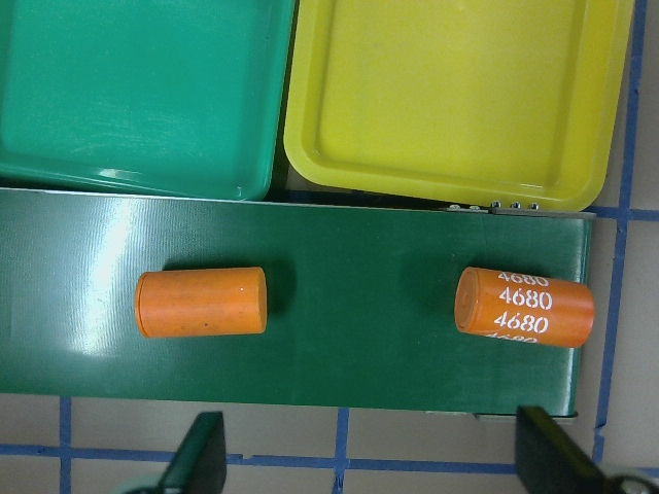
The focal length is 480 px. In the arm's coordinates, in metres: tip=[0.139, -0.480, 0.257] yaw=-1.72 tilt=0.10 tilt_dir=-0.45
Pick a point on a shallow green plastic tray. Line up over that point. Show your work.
Shallow green plastic tray: pixel (151, 97)
Spot straight below the gripper: (341, 322)
Offset right in the picture ≈ -0.153 m
Offset up in the picture ≈ 0.183 m
Picture right, in the arm's axes = (cos(yaw), sin(yaw)) = (cos(-1.72), sin(-1.72)) = (-0.149, -0.989)
Picture up, in the arm's axes = (-sin(yaw), cos(yaw)) = (0.989, -0.149)
Move = offset right × picture right + offset up × picture up = -0.153 × (-0.149, -0.989) + 0.183 × (0.989, -0.149) = (0.204, 0.124) m
New position = tip + move = (0.139, -0.480) + (0.204, 0.124) = (0.343, -0.356) m
Length of the move = √(0.204² + 0.124²) = 0.239 m
Lined up already (within 0.02 m)? 0.239 ≥ 0.02, so no
